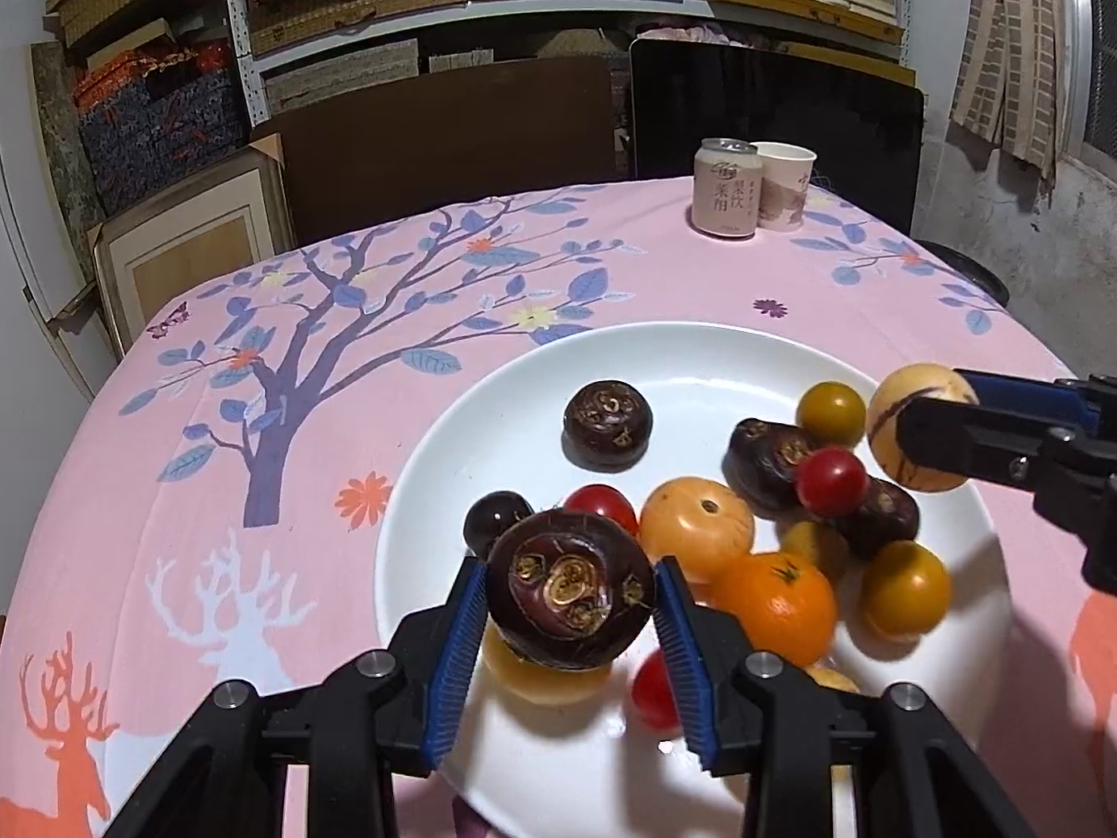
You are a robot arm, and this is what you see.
[request] Someone facing the camera is told to glance toward the paper cup. With 12 o'clock straight ahead, should they glance nearer 9 o'clock or 3 o'clock?
[reply] 9 o'clock
[request] If the photo were mistakenly rotated 180 degrees and then flipped left-to-right, which side of centre would the red tomato at (833, 475) be on, right or left?
[reply] right
[request] With +z pointing forward from the camera, does the paper cup have the greater z coordinate compared with the dark purple fruit at (568, 581)?
[reply] yes
[request] If they were exactly equal in size, which would fill less of the frame: the dark purple fruit at (568, 581) or the paper cup?
[reply] the paper cup
[request] To get the red tomato at (833, 475) sliding away from the dark purple fruit at (568, 581), which side of it do I hit, right or left, camera view?
[reply] left
[request] Within the frame, could more equal-width items be lined up side by side to the right of the paper cup than to its left?
[reply] no
